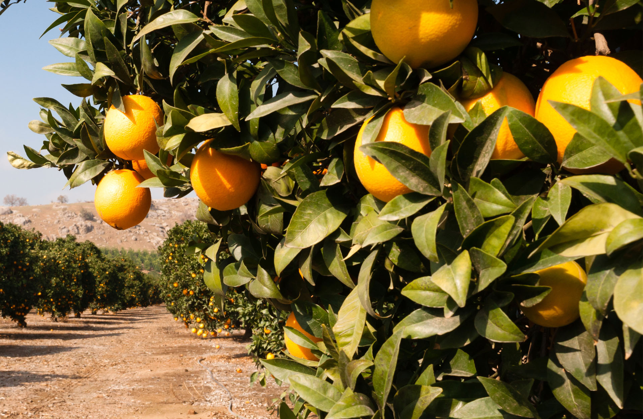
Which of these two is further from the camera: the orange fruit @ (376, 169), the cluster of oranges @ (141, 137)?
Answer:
cluster of oranges
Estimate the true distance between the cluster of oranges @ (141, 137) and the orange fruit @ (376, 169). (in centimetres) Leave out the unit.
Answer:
37.6
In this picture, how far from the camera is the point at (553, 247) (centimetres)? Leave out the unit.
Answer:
45.5
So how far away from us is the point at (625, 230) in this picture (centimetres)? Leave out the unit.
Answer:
39.6
